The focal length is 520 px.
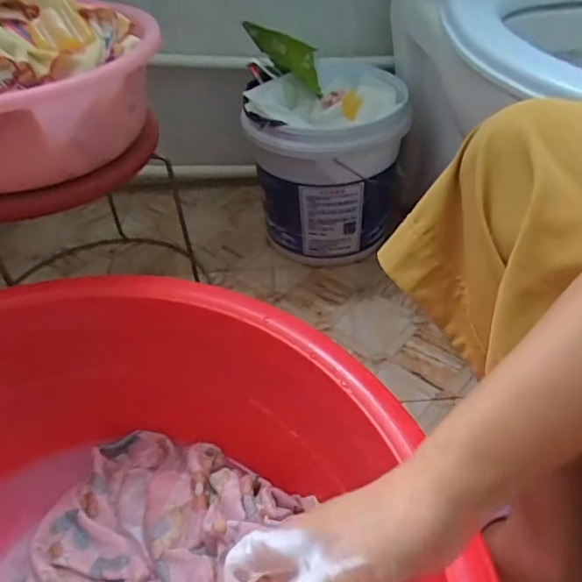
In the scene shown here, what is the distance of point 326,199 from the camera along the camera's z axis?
0.808 meters

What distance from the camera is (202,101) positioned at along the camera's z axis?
3.127ft

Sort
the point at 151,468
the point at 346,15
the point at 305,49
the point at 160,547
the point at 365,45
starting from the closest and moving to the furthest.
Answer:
the point at 160,547, the point at 151,468, the point at 305,49, the point at 346,15, the point at 365,45

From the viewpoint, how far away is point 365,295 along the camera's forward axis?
2.770 ft

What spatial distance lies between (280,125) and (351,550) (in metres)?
0.612

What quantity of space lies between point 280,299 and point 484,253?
505 millimetres

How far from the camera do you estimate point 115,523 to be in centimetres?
55.7

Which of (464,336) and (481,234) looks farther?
(464,336)

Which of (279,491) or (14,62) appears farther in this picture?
(279,491)

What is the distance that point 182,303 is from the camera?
54.6 cm

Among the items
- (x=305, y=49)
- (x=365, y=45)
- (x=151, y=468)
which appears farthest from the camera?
(x=365, y=45)

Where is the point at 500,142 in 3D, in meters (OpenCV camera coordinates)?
(0.148, -0.105, 0.367)

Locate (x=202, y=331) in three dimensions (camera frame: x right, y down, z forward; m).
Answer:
(-0.095, 0.044, 0.559)

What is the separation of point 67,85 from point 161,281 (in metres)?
0.209

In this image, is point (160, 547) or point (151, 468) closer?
point (160, 547)

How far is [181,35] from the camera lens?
0.931 m

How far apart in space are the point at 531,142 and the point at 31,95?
0.411 meters

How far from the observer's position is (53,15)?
0.522m

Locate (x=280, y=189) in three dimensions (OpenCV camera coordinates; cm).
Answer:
(-1.7, -16.1, 83.1)

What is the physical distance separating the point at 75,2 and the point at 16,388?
0.421 m

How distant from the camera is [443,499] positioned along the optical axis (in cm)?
23.9

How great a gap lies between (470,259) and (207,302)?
0.269 metres

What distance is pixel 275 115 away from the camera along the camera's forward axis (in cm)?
73.6
